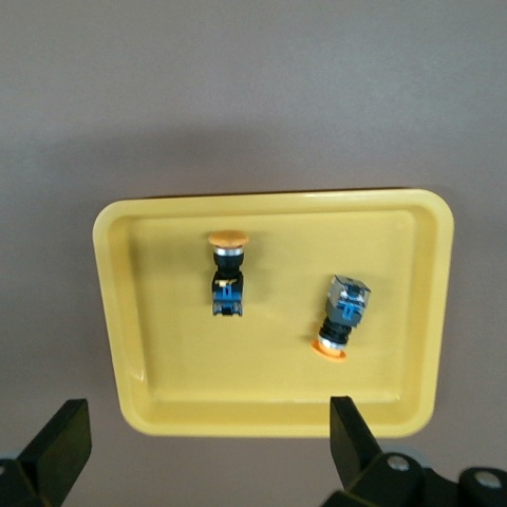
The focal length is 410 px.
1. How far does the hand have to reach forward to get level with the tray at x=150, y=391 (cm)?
29.5
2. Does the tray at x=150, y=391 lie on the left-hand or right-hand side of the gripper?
left
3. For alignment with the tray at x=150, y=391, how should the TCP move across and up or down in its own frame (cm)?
8.6 left; 13.3 down
